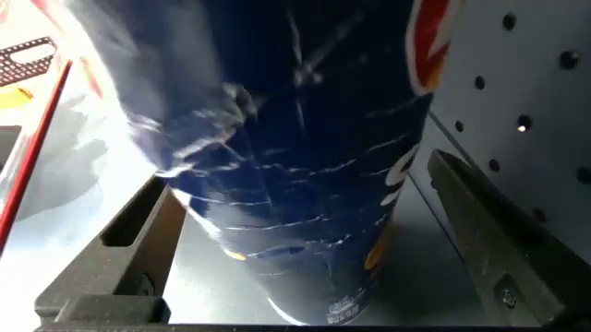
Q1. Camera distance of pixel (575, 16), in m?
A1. Roughly 0.084 meters.

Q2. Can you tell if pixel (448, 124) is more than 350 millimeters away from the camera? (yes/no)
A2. No.

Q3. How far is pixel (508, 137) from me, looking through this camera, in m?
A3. I'd estimate 0.116 meters.

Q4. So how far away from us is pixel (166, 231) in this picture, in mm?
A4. Maybe 94 millimeters.

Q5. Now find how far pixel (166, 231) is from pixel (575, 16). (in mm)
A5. roughly 132 millimeters

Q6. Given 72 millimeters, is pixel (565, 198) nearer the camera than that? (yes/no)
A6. No.

